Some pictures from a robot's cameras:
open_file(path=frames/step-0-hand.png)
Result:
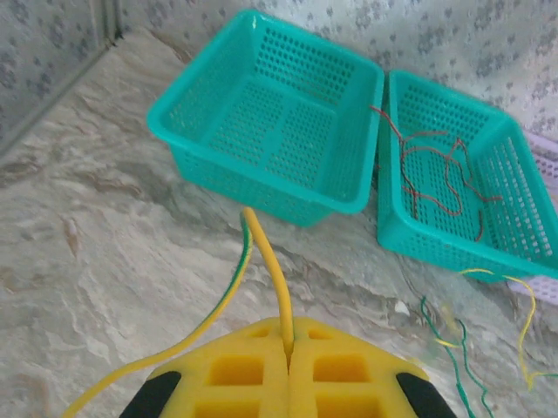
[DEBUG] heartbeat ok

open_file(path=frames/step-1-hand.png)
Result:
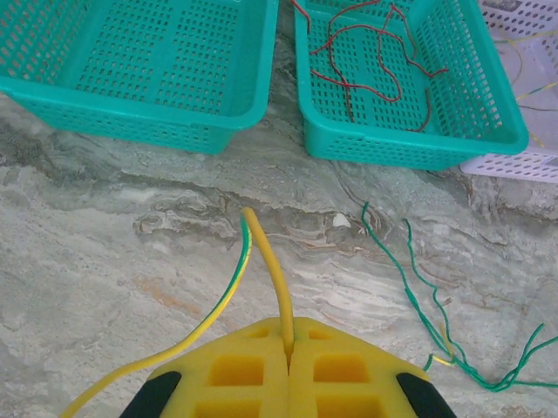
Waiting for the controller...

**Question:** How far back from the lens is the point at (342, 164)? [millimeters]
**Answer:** 435

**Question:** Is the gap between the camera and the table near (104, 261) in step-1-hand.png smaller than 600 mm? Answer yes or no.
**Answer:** Yes

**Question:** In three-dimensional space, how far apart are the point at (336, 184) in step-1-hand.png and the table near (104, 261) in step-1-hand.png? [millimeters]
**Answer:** 266

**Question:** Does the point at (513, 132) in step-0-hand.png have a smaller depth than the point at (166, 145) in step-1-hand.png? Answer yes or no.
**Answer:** No

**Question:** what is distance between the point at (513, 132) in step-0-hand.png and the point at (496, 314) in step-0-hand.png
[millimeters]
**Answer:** 322

